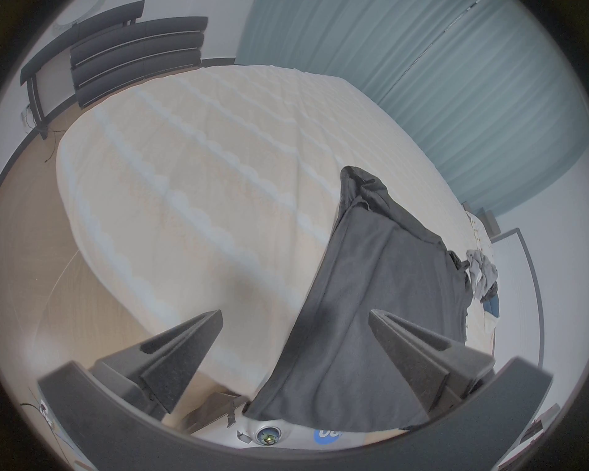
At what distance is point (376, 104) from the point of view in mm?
843

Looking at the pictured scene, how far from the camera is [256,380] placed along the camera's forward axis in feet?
0.34

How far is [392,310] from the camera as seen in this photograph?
0.17 meters

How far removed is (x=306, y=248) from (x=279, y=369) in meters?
0.11

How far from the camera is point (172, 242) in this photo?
11.2cm

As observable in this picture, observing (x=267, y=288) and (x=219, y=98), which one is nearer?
(x=267, y=288)

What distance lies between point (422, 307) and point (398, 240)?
121 mm

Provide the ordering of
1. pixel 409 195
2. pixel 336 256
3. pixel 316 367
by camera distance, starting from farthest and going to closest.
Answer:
pixel 409 195
pixel 336 256
pixel 316 367

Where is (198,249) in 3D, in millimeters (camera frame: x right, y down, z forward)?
(-79, 12, 120)

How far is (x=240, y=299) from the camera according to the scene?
121 millimetres

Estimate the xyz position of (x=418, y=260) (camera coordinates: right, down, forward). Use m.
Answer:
(0.223, 0.044, 0.243)

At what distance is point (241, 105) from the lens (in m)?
0.21

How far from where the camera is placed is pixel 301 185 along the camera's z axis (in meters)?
0.19

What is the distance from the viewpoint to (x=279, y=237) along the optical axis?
154mm

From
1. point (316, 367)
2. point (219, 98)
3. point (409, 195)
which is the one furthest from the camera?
point (409, 195)

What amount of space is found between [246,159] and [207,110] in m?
0.12

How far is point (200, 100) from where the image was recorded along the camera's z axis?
180mm

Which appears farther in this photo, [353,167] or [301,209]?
[353,167]

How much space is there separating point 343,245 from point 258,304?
0.362 ft

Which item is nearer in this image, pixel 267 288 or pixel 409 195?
pixel 267 288

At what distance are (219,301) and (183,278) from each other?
34mm

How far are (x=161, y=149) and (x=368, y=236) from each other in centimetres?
27.0

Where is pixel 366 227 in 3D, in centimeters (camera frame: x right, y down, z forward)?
(9.7, -1.1, 20.4)
